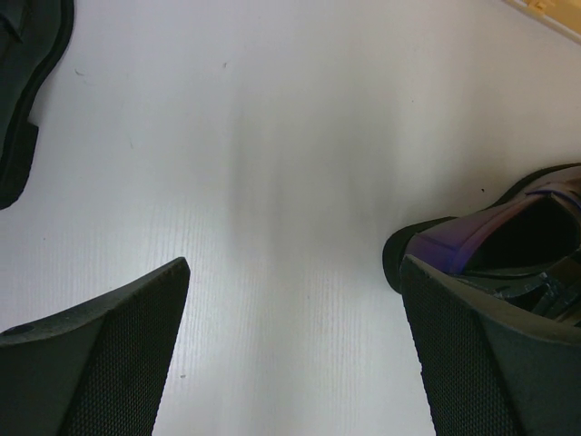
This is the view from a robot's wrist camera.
Measured in 3D, the distance from the point at (36, 275) to the point at (75, 84) is 17.4 centimetres.
Going straight from the point at (286, 78) to the point at (289, 115) covers 3.6 centimetres.
The vector from the point at (332, 178) to the point at (466, 294) has a length of 26.1 centimetres.
